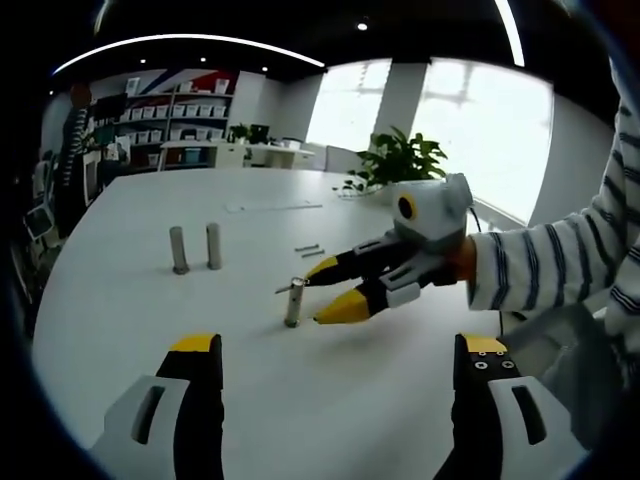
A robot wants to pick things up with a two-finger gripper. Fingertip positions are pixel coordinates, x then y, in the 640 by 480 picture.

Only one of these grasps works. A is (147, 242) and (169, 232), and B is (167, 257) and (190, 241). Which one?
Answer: B

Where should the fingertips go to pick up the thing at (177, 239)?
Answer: [[164, 251], [191, 247]]

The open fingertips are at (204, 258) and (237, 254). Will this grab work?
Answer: No

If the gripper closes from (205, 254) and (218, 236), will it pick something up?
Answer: Yes

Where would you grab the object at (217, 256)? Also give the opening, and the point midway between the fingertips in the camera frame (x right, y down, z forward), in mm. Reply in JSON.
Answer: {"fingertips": [[200, 246], [227, 244]], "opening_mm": 41, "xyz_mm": [-171, 1, 266]}

